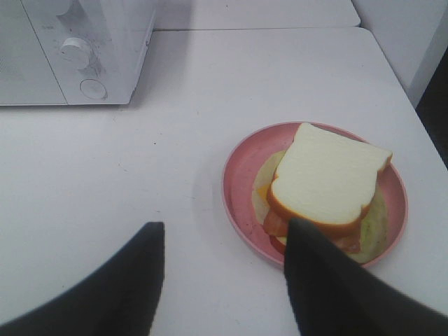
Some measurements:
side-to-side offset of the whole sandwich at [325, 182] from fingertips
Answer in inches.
Something like 4.4 in to the right.
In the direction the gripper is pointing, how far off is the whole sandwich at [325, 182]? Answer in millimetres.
Roughly 234 mm ahead of the tips.
